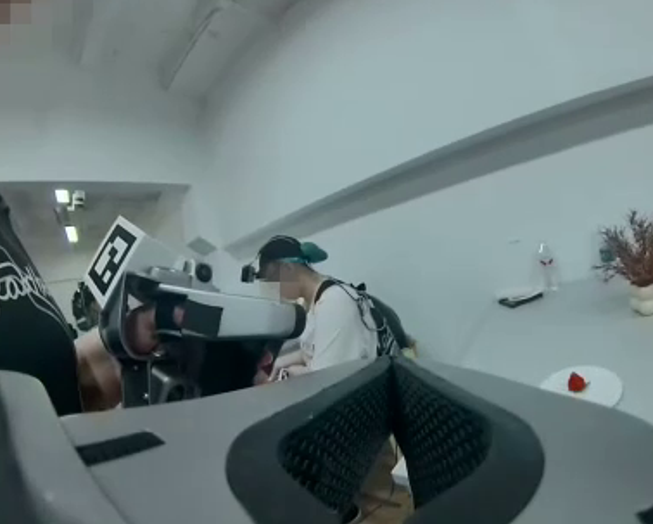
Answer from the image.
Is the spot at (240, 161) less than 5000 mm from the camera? yep
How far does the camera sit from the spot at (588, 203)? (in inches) 27.5 in
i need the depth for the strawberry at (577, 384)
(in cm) 30.6 cm
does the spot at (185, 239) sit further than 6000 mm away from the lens nope
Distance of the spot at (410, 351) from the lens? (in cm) 108.8 cm
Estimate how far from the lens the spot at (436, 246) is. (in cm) 120.7 cm
